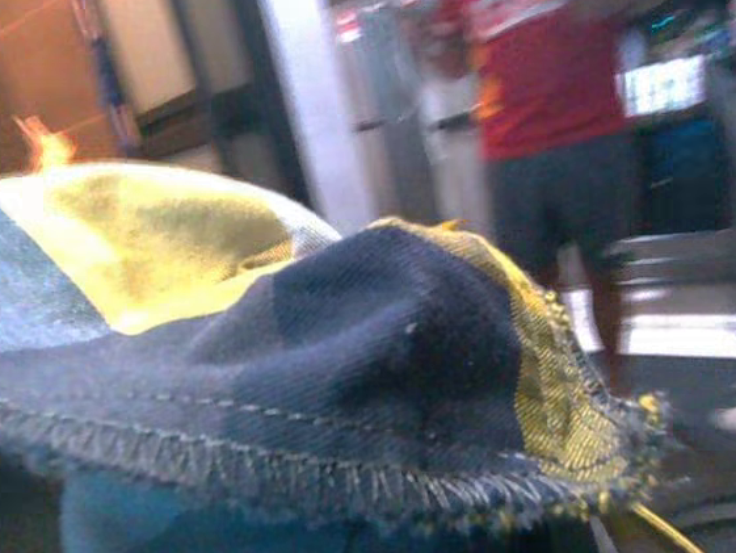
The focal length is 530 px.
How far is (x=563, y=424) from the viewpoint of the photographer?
7.0cm

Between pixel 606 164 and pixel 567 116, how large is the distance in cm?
12.1

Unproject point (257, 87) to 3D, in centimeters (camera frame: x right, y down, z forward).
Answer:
(-20.7, -35.7, 101.1)

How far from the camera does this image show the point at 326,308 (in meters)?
0.066

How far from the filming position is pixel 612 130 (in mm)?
1001

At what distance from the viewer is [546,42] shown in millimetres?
994

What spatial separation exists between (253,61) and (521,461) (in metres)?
1.050

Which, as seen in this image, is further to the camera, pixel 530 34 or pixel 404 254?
pixel 530 34

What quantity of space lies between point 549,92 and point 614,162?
0.604 feet

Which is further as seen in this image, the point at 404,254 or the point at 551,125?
the point at 551,125

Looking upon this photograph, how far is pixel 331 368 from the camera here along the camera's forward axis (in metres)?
0.061

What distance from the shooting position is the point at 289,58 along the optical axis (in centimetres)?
106.6

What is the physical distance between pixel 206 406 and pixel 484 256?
0.039 meters

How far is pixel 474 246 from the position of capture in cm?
7.1

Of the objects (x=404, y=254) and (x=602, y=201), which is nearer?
(x=404, y=254)

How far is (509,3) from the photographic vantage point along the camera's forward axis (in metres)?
1.006

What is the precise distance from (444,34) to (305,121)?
0.333m

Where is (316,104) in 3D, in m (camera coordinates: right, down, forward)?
(-0.107, -0.365, 1.133)

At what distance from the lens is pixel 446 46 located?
109.6 cm

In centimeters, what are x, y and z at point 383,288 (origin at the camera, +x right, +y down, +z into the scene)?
(0.2, 0.1, 6.4)

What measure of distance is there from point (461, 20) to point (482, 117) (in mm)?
195
